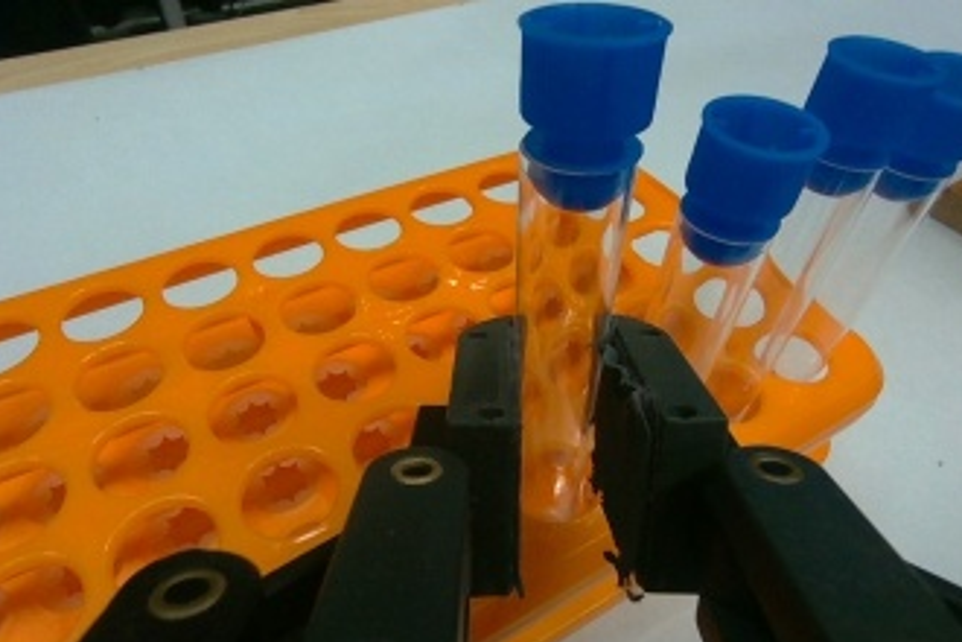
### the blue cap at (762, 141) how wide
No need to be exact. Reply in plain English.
14 millimetres or so.

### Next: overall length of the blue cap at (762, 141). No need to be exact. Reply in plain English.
Probably 23 millimetres.

